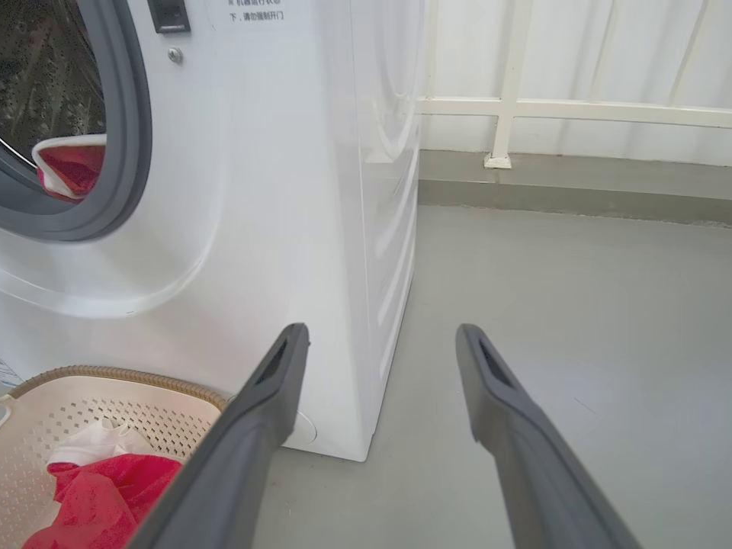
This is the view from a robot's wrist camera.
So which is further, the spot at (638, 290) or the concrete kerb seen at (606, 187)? The concrete kerb seen at (606, 187) is further away.
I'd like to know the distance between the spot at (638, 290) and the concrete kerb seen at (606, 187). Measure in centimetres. About 35.2cm.
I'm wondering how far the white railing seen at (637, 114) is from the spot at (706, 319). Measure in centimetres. roughly 58.5cm
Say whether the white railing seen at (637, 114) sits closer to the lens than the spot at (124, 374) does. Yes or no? No
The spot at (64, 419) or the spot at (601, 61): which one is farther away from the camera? Farther: the spot at (601, 61)
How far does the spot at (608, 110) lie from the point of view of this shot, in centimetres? Maybe 98.4cm.
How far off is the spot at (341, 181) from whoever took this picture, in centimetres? Depth: 25.2cm.
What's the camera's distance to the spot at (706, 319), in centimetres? Maybe 66.2cm.
